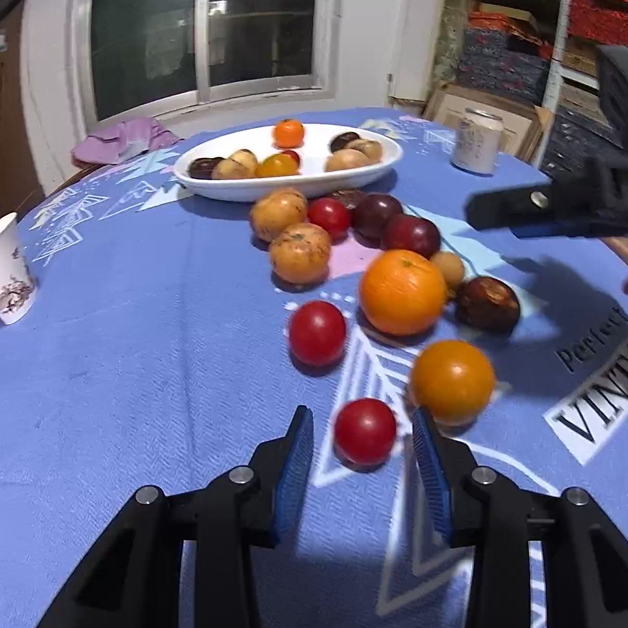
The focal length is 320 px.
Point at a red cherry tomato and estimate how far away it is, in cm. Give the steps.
Pixel: (365, 424)
Endpoints: (334, 432), (396, 432)
Size in the image = 396 - 334 = 62 px
Actual size ≈ 2.4 cm
Depth = focal length × actual size / size in the image = 320 × 2.4 / 62 = 12.4 cm
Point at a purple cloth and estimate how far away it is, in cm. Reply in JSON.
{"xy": [119, 140], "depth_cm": 67.5}
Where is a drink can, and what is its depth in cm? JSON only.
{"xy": [477, 130], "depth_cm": 33.7}
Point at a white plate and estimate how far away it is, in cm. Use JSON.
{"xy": [313, 182], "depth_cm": 23.6}
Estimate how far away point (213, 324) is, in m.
0.17
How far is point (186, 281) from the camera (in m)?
0.20
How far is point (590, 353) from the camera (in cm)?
17.7
